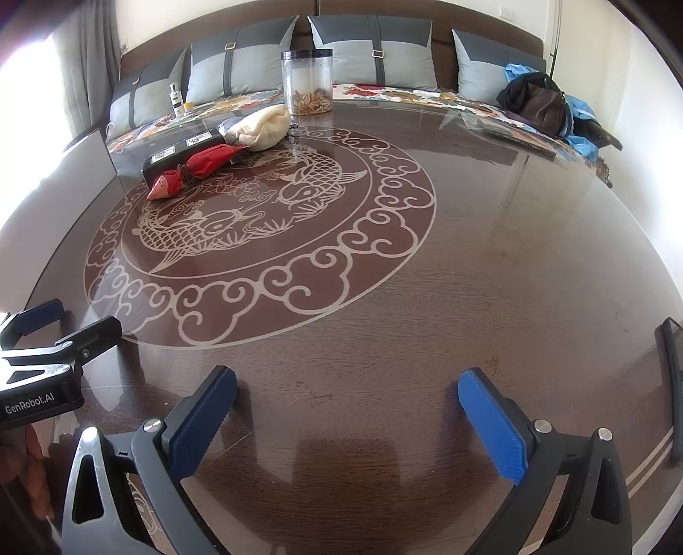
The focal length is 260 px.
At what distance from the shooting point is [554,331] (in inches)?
5.02

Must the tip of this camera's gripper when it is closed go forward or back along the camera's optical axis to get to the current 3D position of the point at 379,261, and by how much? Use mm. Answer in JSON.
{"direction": "forward", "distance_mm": 30}

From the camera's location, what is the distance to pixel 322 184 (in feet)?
0.698

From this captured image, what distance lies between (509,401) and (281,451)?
0.094m

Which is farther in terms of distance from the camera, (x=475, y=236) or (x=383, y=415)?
(x=475, y=236)

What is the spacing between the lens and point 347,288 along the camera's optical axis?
0.147 m

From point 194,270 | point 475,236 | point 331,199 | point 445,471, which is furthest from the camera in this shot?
point 331,199

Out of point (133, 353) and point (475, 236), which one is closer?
point (133, 353)

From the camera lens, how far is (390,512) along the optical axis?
0.079 m

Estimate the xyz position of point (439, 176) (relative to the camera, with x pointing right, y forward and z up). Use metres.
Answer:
(0.092, 0.228, 0.114)

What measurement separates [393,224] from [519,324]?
0.356 feet

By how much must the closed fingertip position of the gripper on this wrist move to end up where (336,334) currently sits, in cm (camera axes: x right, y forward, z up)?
(-0.6, 0.1, 1.6)

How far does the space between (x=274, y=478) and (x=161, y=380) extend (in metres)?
0.079

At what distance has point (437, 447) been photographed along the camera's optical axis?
0.315 ft

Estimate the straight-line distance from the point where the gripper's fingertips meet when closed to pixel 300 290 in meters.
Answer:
0.049

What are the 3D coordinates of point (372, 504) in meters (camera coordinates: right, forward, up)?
(0.011, 0.082, -0.086)

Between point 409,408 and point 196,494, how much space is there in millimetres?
108

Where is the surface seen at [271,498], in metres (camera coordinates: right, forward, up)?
(-0.031, 0.082, -0.086)

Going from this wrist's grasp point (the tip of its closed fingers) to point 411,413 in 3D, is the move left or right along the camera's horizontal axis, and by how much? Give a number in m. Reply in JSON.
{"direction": "right", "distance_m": 0.028}

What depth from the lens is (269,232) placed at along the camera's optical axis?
175 mm

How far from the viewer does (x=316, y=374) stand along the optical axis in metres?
0.118

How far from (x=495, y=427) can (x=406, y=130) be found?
1.189 feet

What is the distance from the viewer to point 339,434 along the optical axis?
0.101 meters

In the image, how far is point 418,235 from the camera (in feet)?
0.570

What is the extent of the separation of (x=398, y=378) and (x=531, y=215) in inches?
8.24

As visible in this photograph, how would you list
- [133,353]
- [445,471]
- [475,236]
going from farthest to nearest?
[475,236]
[133,353]
[445,471]

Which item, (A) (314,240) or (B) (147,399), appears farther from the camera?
(A) (314,240)
